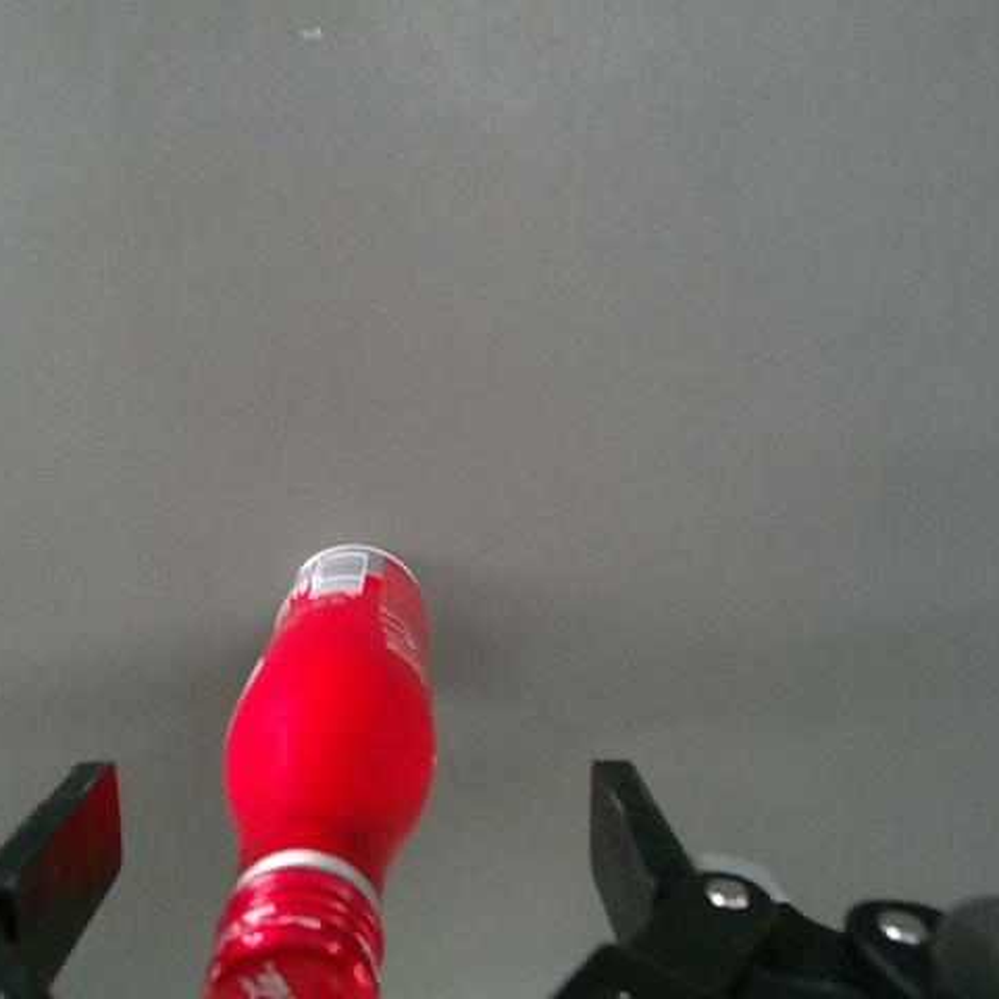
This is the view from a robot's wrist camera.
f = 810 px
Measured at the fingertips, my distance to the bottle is 0.6 in.
